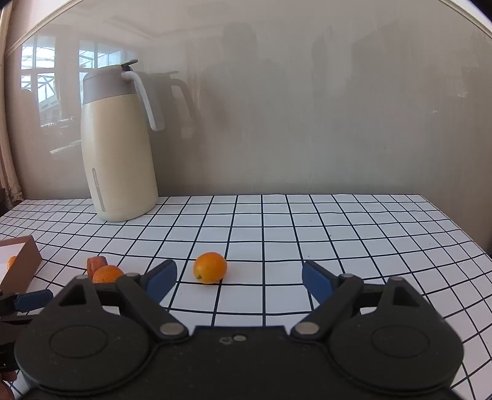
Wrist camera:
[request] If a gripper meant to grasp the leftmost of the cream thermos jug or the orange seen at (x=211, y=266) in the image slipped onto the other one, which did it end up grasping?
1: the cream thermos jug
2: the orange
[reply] 2
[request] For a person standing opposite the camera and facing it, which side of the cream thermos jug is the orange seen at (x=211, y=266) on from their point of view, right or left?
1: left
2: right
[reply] 1
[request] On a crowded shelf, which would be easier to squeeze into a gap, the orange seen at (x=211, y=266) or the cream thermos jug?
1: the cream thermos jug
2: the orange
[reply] 2
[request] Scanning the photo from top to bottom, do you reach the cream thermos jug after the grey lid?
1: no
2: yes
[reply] 2
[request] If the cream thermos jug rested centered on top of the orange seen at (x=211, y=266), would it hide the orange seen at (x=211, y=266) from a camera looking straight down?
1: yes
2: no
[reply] 1
